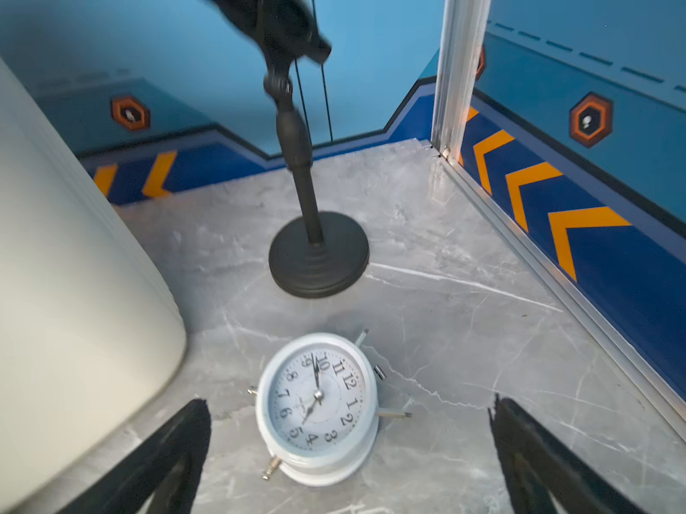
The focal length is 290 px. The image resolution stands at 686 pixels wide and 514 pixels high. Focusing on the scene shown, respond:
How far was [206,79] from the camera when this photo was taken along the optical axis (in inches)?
14.80

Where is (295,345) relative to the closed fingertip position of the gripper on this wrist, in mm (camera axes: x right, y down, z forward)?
(-37, 13, 122)

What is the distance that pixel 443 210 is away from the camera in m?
0.362

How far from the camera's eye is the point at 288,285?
0.989 ft

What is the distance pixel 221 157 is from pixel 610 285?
1.691 feet

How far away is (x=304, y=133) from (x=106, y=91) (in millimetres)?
307

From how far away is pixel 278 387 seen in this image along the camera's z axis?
207mm

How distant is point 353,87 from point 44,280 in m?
0.405

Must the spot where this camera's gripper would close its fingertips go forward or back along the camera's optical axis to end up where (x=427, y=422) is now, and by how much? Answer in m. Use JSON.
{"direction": "forward", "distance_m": 0.124}

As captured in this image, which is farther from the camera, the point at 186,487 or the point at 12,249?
the point at 12,249

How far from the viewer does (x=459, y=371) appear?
24.0cm

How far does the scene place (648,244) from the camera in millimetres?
245

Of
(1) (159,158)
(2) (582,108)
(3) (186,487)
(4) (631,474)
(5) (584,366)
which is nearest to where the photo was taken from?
(3) (186,487)

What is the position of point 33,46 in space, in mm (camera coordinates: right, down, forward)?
(-336, -216, 318)

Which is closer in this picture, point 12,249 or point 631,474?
point 12,249

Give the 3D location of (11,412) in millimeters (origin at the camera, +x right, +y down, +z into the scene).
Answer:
(-186, 82, 170)

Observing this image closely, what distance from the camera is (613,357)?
0.234 metres

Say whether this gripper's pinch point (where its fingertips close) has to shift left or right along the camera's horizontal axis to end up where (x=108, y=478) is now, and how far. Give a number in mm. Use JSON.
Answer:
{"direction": "left", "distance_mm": 54}

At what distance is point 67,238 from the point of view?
161 millimetres

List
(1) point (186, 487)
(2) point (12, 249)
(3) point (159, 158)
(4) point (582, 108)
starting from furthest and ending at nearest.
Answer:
(3) point (159, 158), (4) point (582, 108), (2) point (12, 249), (1) point (186, 487)

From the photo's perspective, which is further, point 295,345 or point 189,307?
point 189,307

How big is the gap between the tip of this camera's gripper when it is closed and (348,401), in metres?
0.114

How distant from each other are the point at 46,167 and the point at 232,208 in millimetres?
260

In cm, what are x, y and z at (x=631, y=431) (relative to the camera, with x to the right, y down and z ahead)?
(20.4, 11.5, 20.2)

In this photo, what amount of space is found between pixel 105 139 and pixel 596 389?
1.957 feet

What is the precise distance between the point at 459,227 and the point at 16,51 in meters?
0.524

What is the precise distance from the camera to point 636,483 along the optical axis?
18.5cm
